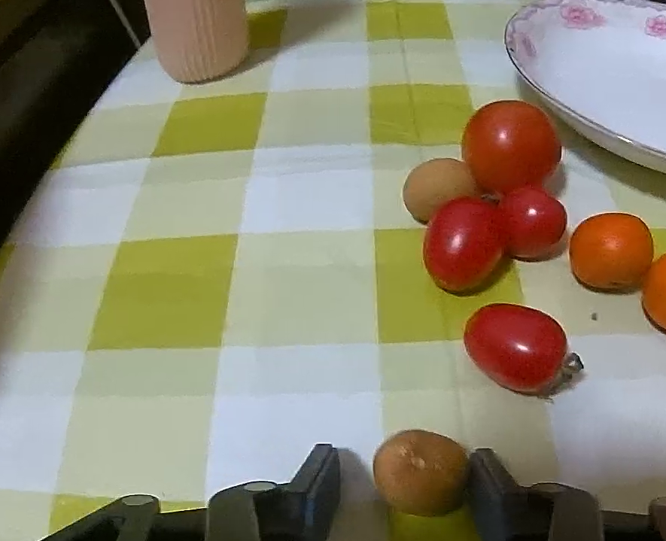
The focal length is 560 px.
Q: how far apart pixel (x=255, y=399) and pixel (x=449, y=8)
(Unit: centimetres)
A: about 31.4 cm
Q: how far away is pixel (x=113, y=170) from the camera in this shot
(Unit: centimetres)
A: about 27.5 cm
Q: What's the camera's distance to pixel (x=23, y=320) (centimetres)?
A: about 21.4 cm
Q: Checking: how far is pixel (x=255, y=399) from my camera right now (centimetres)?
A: about 18.4 cm
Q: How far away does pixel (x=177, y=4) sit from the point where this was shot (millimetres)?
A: about 280 mm
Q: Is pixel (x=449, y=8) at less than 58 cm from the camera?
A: yes
